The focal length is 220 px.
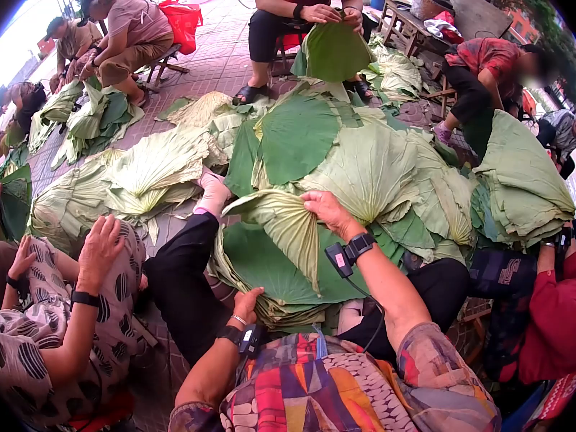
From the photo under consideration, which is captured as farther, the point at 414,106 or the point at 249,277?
the point at 414,106

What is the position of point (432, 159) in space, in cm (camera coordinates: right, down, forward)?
(59.0, -22.9, 74.3)

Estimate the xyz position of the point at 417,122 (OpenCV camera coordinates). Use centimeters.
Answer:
(71.5, -51.4, 98.6)

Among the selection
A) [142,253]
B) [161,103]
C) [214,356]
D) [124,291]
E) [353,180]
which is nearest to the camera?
[214,356]

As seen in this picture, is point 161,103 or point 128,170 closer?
point 128,170

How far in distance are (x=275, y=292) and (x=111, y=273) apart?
419 mm

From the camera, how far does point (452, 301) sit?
0.951 feet

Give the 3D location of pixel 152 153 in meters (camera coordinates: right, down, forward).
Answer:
(-0.583, -0.267, 0.797)

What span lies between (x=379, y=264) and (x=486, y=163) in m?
0.442

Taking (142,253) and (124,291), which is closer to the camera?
(124,291)

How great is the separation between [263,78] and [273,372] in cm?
112.1

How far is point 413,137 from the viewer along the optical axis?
0.767 m

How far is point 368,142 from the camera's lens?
70.6 centimetres

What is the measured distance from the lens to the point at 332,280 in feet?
2.085

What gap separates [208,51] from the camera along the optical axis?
1.197 m

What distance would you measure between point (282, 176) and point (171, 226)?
0.456 meters

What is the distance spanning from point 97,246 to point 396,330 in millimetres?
587

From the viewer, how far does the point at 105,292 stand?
1.097 ft

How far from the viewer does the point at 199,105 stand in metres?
0.951

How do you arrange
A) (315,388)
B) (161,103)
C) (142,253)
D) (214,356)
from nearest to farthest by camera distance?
(315,388) < (214,356) < (142,253) < (161,103)

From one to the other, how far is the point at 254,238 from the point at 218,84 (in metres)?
0.923

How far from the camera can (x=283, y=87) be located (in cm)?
102.2

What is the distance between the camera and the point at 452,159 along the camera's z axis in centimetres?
86.0
